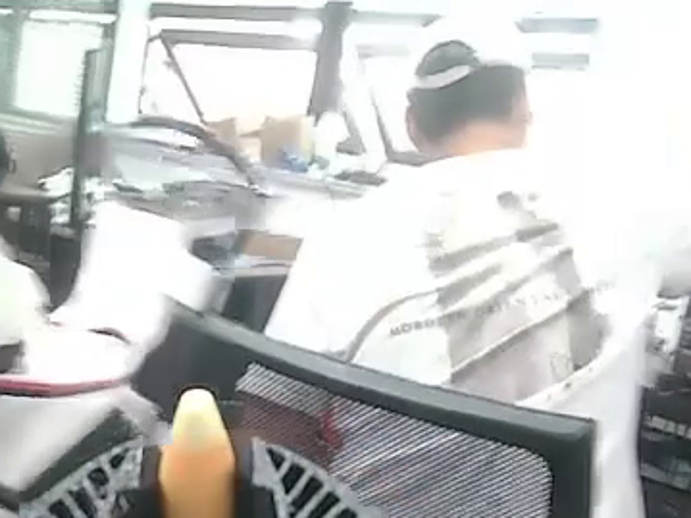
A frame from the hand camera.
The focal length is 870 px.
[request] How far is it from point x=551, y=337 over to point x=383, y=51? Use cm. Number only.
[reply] 224.0
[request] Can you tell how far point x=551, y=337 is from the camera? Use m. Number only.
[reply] 0.838
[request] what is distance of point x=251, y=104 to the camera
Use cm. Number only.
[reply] 322.9
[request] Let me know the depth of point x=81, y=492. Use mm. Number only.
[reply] 112
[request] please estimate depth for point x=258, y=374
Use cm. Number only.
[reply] 72.8
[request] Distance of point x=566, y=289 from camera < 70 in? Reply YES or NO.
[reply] YES.
